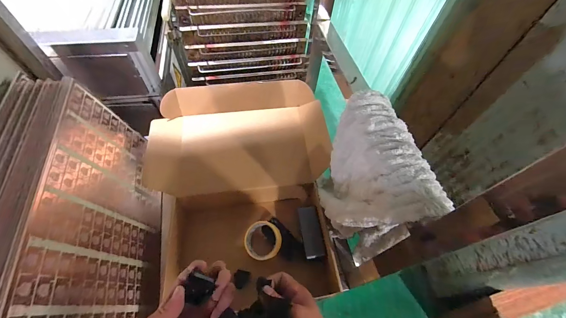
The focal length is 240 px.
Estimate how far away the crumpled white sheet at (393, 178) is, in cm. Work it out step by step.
Endpoints: (353, 94), (428, 221)
Physical size ~ 25.8 cm
Apparent size = sqrt((428 - 353)**2 + (221 - 94)**2) = 147 px
Depth = focal length * physical size / apparent size = 240 * 25.8 / 147 = 42.1 cm
